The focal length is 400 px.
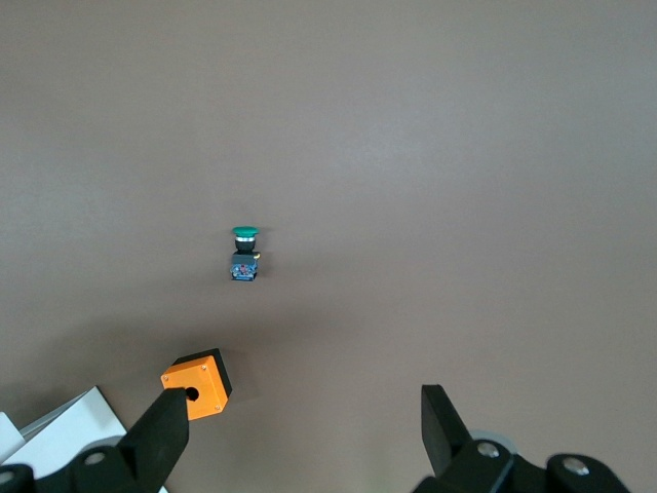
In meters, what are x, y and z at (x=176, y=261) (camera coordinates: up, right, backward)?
(-0.020, -0.240, -0.615)

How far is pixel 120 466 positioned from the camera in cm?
10.1

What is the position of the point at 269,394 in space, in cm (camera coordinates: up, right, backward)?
(-23.8, -10.0, -64.4)

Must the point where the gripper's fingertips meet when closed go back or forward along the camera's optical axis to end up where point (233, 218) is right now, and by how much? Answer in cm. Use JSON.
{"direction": "forward", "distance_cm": 44.2}

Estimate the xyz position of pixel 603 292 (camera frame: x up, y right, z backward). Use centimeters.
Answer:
(-6.9, 43.0, -62.1)

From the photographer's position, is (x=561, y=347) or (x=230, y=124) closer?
(x=230, y=124)

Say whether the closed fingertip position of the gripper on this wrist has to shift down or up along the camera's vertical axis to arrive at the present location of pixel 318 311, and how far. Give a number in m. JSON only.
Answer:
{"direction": "down", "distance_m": 0.040}

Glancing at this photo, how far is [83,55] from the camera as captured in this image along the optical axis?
573 mm

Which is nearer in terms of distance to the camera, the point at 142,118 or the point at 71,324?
the point at 142,118

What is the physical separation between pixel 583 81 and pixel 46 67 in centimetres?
78.7

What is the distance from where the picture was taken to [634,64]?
0.57 meters

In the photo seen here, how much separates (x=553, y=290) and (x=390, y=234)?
0.27m

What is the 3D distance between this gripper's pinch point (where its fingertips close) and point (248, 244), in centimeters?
44.5

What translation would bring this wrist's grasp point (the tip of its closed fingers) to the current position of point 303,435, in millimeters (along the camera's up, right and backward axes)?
(-251, -34, -490)

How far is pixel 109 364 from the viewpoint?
63.6 centimetres

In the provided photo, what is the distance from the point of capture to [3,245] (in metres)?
0.61

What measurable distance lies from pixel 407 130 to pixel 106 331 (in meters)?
0.56

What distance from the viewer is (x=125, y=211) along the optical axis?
1.983 ft

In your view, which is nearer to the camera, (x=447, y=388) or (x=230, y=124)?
(x=230, y=124)

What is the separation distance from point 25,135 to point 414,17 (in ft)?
1.97

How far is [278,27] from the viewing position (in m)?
0.57

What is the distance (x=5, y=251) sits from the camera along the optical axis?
2.007ft

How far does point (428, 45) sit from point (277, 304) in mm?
446

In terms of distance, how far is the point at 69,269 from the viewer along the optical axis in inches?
24.26

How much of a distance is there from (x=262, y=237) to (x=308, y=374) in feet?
0.76
